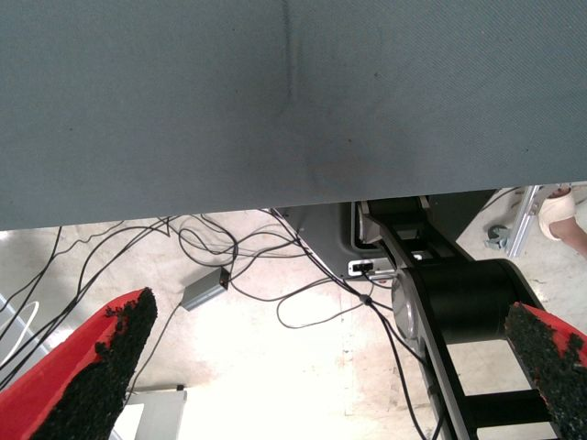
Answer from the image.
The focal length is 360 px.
**Question:** Could you estimate how far the point at [187, 48] is from the camera?
[A] 95 mm [B] 175 mm
**Answer:** B

**Question:** Which object lies further away from the lens, the point at [355, 239] or the point at [281, 49]?
[A] the point at [281, 49] [B] the point at [355, 239]
**Answer:** B

**Question:** If you measured straight from the point at [433, 344] to the point at [281, 104] with a ruler, what would you get?
[A] 550 mm [B] 369 mm [C] 248 mm
**Answer:** B

**Question:** What depth would a depth sensor at the camera report for the point at [433, 344]?
[A] 805 mm [B] 130 mm [C] 438 mm [D] 239 mm
**Answer:** C

**Question:** How far away from the viewer does the point at [281, 104] sit?
[A] 194 mm [B] 312 mm
**Answer:** A

**Question:** In terms of depth, which comes first from the camera: the point at [378, 89] or the point at [565, 304]?
[A] the point at [565, 304] [B] the point at [378, 89]
**Answer:** B

**Question:** Could you work out the distance between the point at [565, 304] and the point at [355, 239]?
[A] 2662 mm [B] 1255 mm
**Answer:** B

